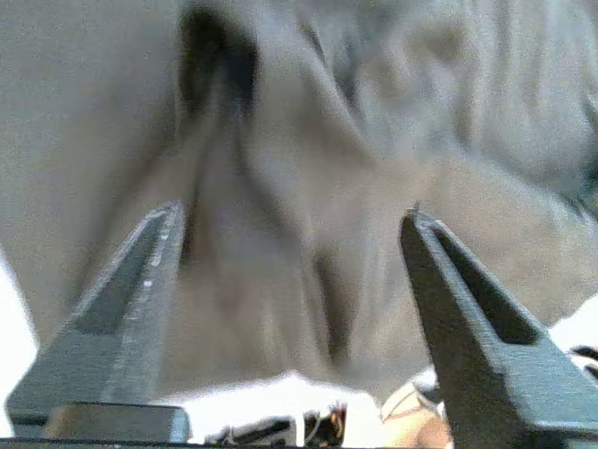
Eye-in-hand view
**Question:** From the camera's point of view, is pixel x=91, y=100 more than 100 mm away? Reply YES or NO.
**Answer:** YES

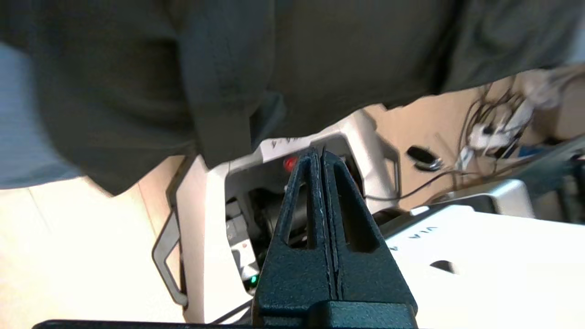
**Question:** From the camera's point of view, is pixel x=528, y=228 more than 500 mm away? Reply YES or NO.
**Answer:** NO

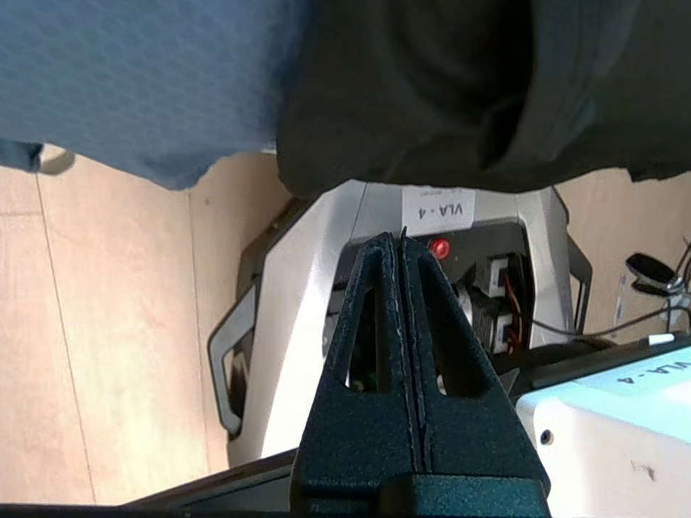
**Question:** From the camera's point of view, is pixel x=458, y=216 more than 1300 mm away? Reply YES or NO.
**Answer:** NO

